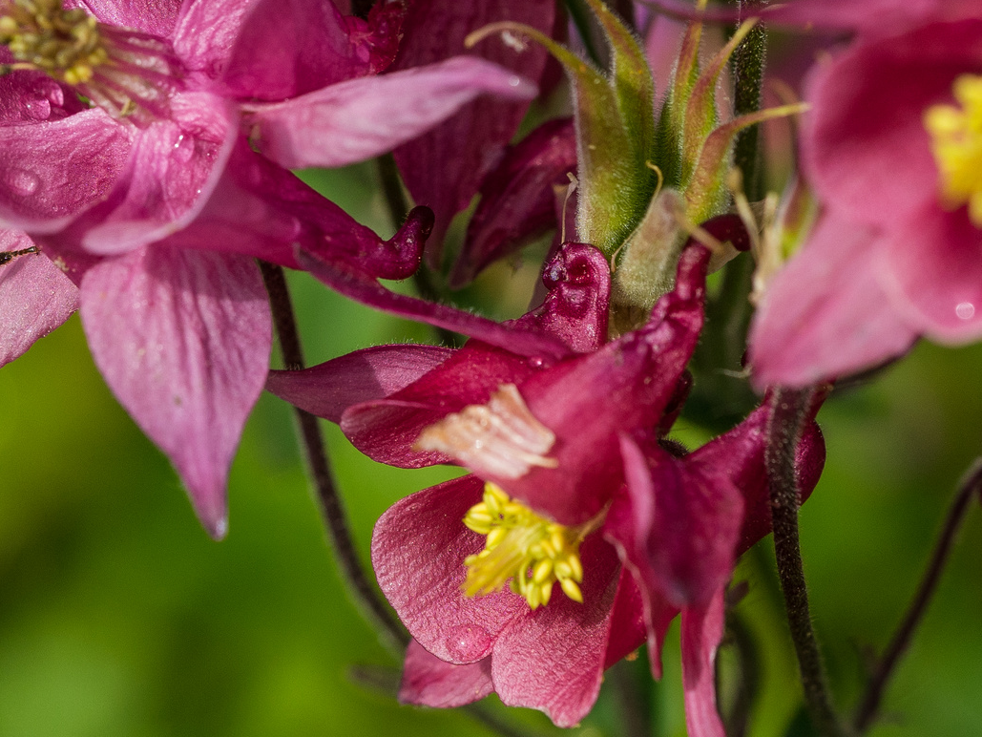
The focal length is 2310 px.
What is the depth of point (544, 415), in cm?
9.5
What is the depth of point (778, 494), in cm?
9.6
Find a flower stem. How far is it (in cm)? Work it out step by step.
Pixel: (328, 480)
Edges: (261, 261), (393, 653)
Apparent size = √((393 - 261)² + (653 - 261)²) = 414 px
Real size ≈ 2.2 cm
Distance from the camera = focal length · real size / apparent size = 2310 · 2.2 / 414 = 12.3 cm
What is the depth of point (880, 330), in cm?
8.7
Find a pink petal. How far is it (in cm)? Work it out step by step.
Pixel: (182, 356)
Edges: (154, 245), (222, 536)
Apparent size = √((222 - 154)² + (536 - 245)²) = 299 px
Real size ≈ 1.2 cm
Distance from the camera = focal length · real size / apparent size = 2310 · 1.2 / 299 = 9.3 cm
